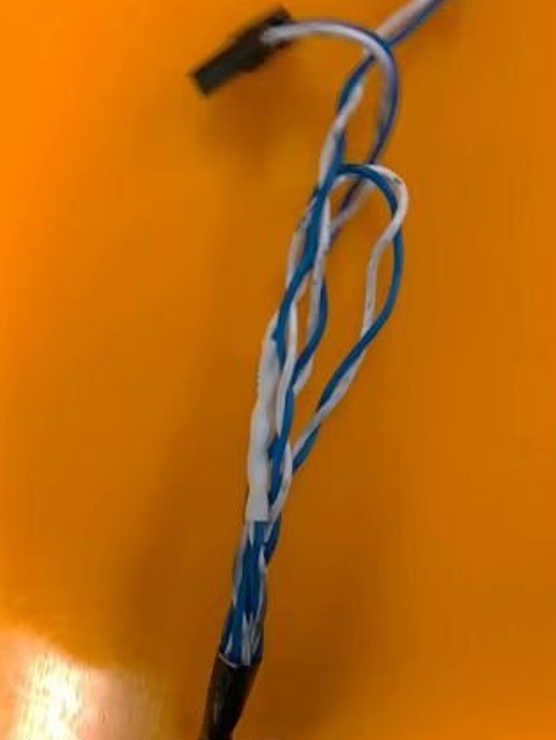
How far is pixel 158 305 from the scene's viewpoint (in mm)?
99

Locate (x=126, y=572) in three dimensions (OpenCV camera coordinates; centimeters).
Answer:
(-2.4, 3.2, 10.6)

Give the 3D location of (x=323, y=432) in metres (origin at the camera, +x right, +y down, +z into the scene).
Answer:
(0.006, 0.009, 0.104)

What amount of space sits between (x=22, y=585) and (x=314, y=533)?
0.154 ft

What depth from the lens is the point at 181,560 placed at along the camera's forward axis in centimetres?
10.6

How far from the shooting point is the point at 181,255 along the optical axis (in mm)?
98

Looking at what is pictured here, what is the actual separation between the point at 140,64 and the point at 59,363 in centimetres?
4.2

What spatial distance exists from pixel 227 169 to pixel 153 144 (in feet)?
0.034

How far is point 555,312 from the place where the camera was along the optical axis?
0.102 metres

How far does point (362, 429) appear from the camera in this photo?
0.341 feet

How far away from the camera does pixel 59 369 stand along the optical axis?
0.327ft

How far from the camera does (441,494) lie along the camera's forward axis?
106mm

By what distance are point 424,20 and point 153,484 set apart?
0.239 feet

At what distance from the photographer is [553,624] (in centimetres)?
11.0

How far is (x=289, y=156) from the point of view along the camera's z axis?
0.096 m

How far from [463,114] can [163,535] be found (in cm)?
7.3

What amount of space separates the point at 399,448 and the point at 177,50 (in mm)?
63

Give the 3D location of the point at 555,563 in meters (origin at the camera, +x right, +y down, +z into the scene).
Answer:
(0.042, 0.030, 0.109)
